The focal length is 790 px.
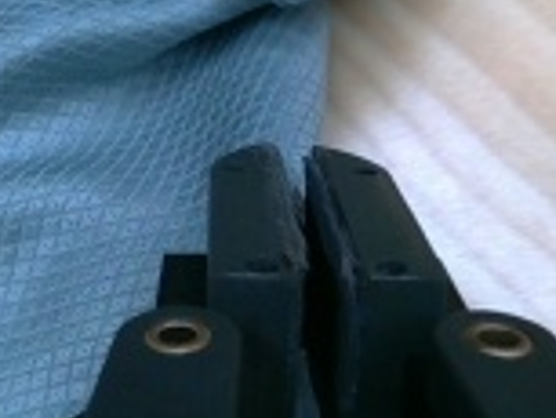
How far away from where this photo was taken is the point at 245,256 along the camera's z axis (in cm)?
8.1

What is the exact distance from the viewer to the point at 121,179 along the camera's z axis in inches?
5.13

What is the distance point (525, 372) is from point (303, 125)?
0.068 meters

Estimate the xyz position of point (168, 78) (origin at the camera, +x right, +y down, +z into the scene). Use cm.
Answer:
(-1.9, -2.3, 13.6)

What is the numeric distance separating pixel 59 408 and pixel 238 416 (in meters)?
0.063

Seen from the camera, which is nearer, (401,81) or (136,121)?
(136,121)

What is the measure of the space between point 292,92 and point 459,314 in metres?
0.061

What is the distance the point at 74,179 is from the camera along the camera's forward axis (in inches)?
5.11

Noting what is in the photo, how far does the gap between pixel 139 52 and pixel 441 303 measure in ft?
0.242

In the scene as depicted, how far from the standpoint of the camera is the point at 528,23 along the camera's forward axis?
0.169 meters

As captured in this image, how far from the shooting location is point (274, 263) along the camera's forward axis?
8.0 centimetres

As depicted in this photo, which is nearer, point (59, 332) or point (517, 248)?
point (59, 332)

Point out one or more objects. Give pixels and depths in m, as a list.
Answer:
- cloth [59,96]: 0.130 m

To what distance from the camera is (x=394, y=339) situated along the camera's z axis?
78mm

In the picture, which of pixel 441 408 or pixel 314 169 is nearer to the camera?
pixel 441 408

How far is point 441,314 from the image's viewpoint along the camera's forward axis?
78 millimetres

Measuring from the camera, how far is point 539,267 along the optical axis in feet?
0.485

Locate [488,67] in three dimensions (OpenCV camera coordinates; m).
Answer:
(0.043, -0.029, 0.165)
